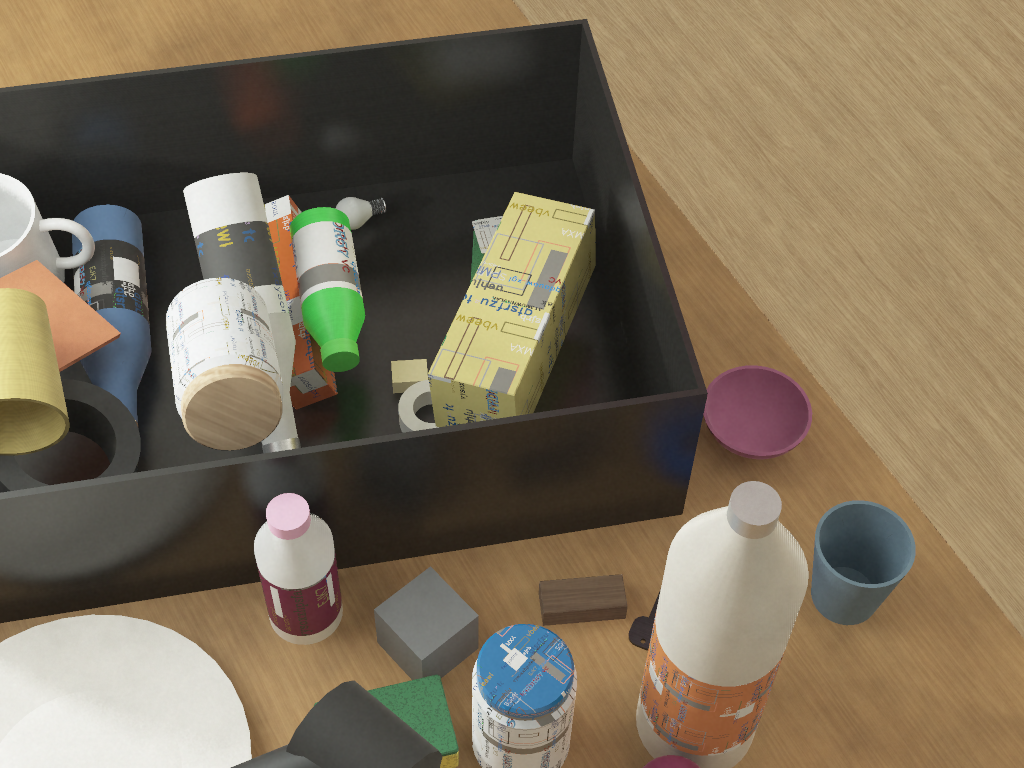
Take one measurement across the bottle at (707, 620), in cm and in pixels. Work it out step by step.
Actual size ≈ 8.5 cm
Edge pixels: (657, 610), (789, 637)
Size in pixels = √((789 − 657)² + (637 − 610)²) = 135 px
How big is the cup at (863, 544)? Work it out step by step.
Actual size ≈ 9.4 cm
Edge pixels: (814, 604), (892, 511)
Size in pixels = √((892 − 814)² + (604 − 511)²) = 121 px
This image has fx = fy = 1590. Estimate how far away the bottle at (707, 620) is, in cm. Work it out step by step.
Distance from the camera = focal length × actual size ÷ size in pixels = 1590 × 8.5 ÷ 135 = 100.1 cm
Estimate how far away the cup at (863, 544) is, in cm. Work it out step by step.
Distance from the camera = focal length × actual size ÷ size in pixels = 1590 × 9.4 ÷ 121 = 123.5 cm
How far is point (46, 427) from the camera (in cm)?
117.7
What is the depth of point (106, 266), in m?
1.339
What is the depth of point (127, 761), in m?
1.150
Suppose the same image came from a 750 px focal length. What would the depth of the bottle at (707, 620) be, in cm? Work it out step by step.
Distance from the camera = focal length × actual size ÷ size in pixels = 750 × 8.5 ÷ 135 = 47.2 cm
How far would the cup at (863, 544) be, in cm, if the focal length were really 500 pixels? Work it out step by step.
Distance from the camera = focal length × actual size ÷ size in pixels = 500 × 9.4 ÷ 121 = 38.8 cm
